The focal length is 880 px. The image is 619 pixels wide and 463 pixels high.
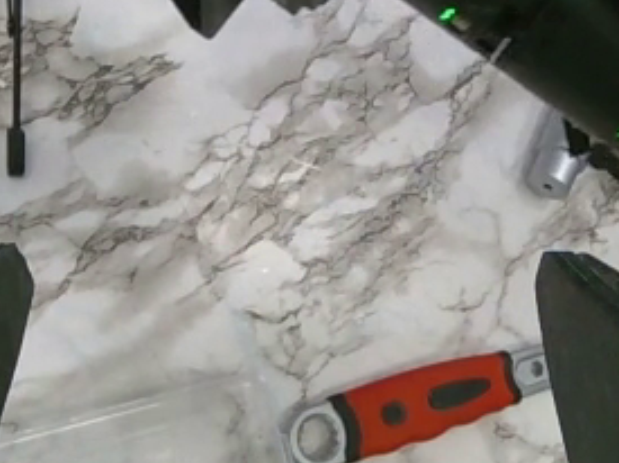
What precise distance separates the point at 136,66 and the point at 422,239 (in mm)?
180

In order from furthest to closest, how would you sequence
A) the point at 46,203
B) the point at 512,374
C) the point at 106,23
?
the point at 512,374
the point at 106,23
the point at 46,203

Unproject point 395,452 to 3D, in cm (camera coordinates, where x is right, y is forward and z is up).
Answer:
(4.4, 45.6, -11.2)

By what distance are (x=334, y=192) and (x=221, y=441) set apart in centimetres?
14.2

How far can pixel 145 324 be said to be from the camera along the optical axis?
42.1 cm

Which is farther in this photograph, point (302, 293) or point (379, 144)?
point (379, 144)

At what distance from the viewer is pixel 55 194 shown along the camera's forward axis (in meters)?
0.42

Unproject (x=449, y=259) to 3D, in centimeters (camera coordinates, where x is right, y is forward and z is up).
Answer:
(7.8, 49.4, -1.5)

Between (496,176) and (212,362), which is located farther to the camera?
(496,176)

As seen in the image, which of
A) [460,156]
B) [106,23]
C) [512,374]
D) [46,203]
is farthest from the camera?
[460,156]

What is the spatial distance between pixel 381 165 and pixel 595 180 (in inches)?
5.97

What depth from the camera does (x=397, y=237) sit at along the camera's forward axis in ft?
1.59

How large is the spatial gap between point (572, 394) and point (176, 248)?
1.053ft

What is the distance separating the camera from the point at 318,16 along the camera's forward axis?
49.7cm

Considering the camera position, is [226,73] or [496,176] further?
[496,176]

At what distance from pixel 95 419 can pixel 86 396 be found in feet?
0.04

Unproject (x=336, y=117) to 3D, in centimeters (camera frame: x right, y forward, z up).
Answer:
(1.5, 48.7, 6.3)

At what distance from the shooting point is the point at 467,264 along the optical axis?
498 millimetres

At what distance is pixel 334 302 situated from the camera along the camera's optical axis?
46.2 centimetres

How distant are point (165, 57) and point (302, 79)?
0.253ft

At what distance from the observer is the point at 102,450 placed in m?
0.40

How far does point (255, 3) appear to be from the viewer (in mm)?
483

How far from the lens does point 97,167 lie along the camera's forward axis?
42.8cm
